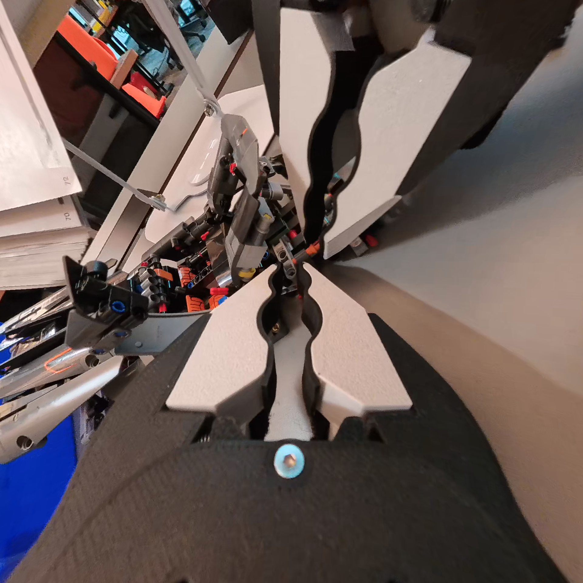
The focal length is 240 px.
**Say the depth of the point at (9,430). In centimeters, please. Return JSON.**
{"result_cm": 14.7}

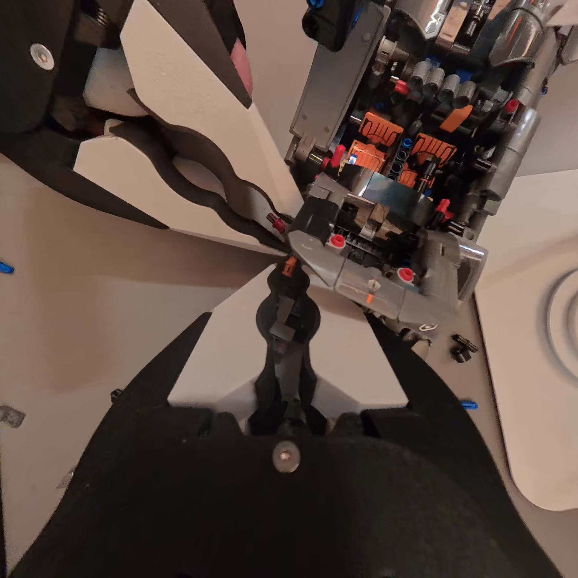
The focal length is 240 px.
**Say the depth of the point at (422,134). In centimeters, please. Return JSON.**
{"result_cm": 13.2}

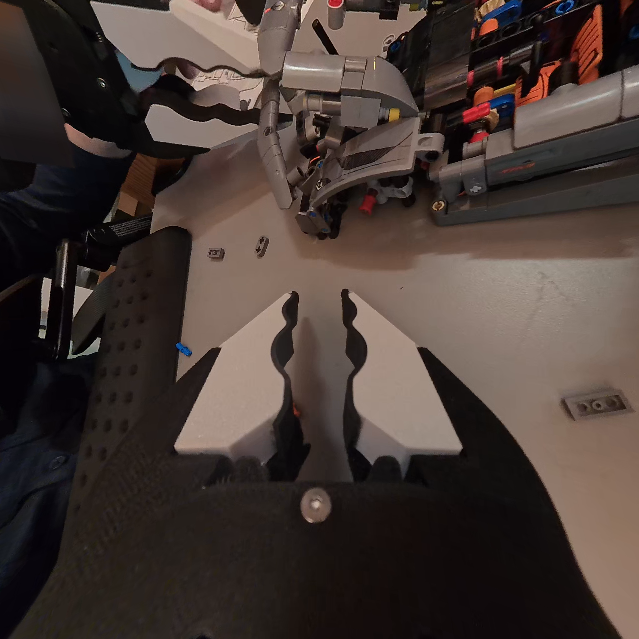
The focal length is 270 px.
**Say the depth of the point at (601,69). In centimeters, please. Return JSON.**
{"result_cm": 9.6}

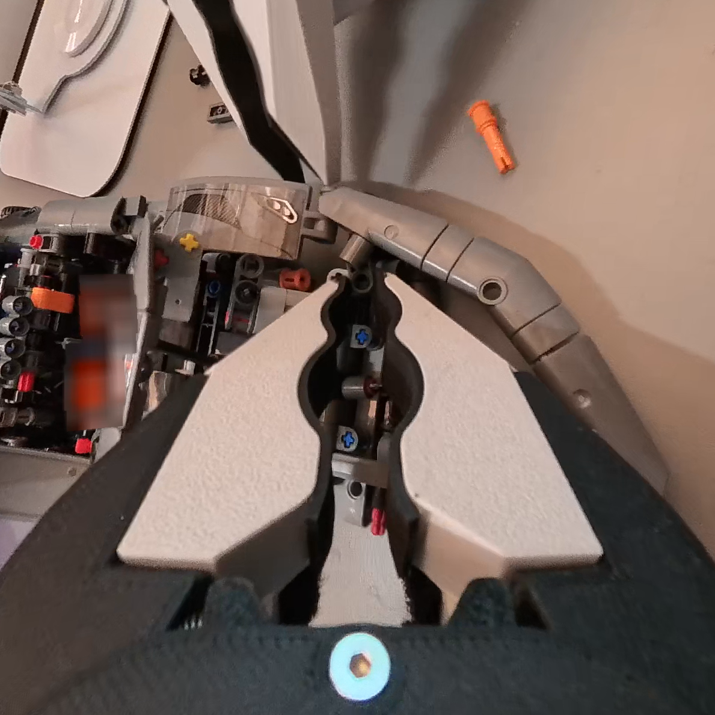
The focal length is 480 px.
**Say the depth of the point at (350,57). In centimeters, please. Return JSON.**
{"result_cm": 18.9}

